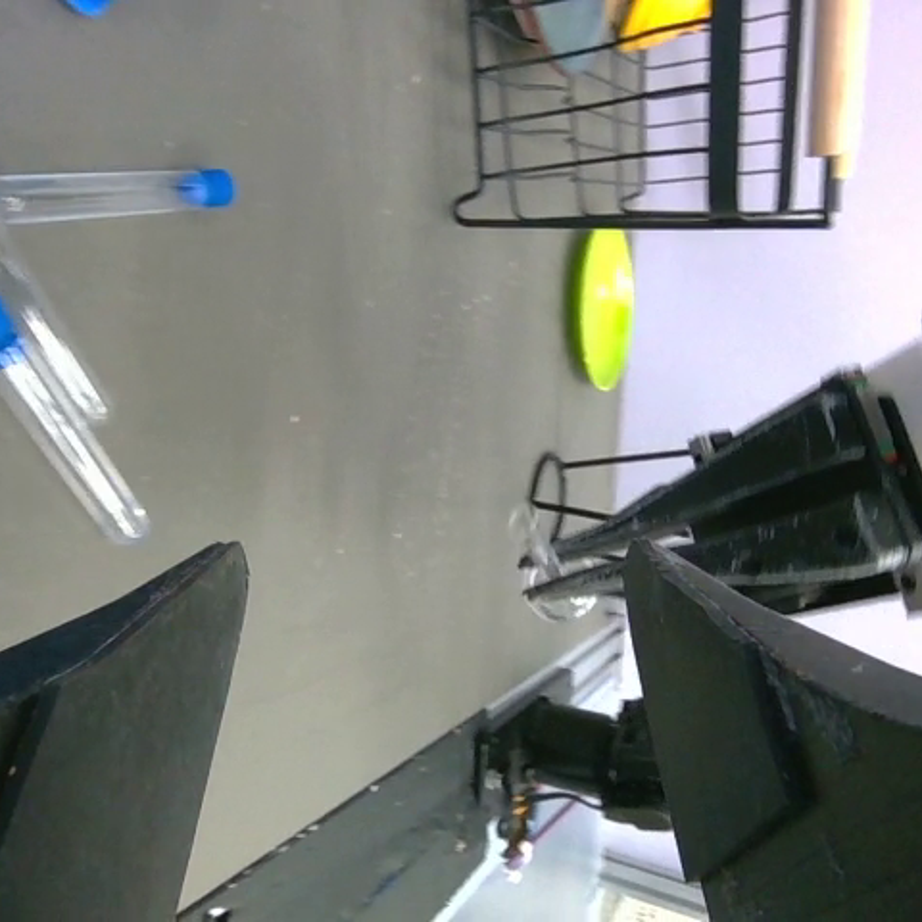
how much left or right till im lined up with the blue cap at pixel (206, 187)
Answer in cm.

7.7 to the left

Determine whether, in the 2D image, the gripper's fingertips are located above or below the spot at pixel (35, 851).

above

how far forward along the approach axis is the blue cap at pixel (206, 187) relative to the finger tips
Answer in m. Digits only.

0.152

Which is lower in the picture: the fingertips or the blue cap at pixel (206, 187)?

the fingertips

